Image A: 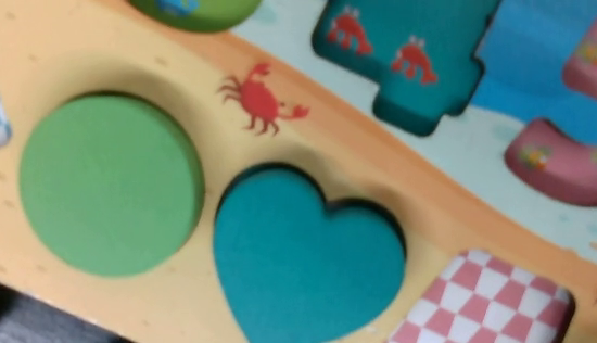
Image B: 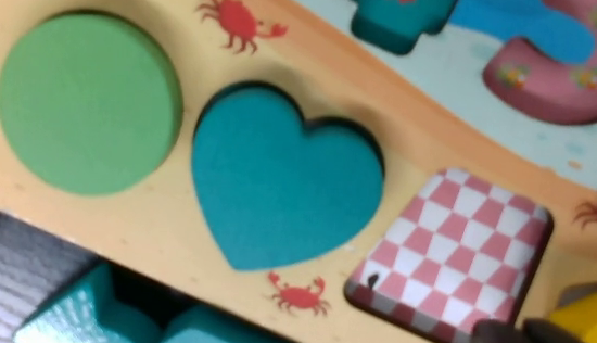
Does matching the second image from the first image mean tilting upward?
no
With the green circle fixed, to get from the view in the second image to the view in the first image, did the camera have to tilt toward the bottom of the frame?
no
